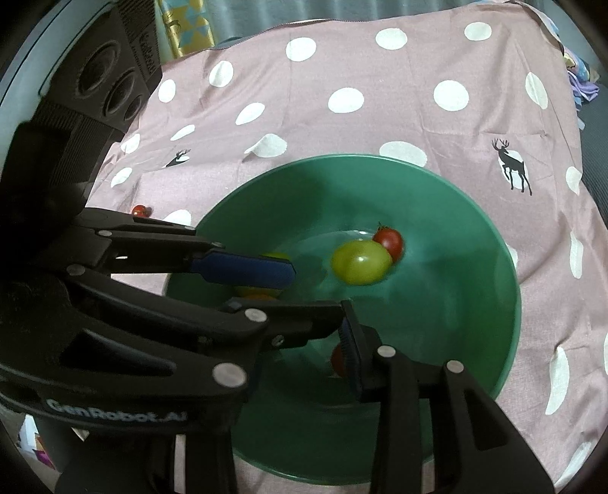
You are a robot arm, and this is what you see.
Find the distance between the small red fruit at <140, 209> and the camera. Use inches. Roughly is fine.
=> Looks like 11 inches.
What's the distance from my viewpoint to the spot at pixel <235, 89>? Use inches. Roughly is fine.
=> It's roughly 18 inches from the lens.
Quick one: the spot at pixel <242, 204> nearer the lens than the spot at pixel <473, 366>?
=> no
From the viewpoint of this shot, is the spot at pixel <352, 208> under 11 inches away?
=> yes
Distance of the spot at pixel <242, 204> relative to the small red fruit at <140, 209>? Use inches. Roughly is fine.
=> About 9 inches, straight-line.
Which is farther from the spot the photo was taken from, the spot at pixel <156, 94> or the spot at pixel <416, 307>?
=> The spot at pixel <156, 94> is further.
